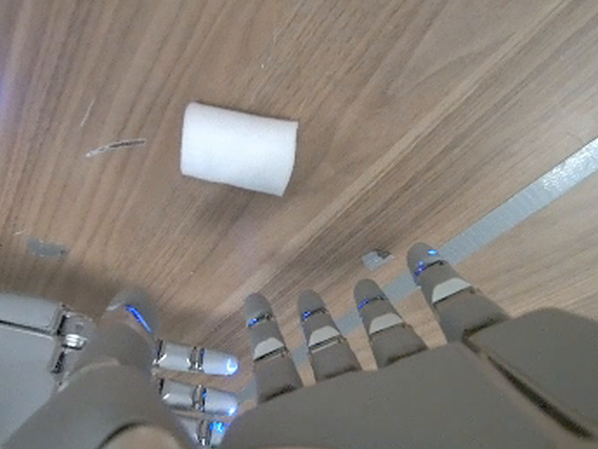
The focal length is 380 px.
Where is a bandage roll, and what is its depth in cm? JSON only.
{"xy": [240, 149], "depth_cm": 18.0}
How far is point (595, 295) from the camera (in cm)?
25.5
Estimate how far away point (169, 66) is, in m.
0.185
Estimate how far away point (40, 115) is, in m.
0.207
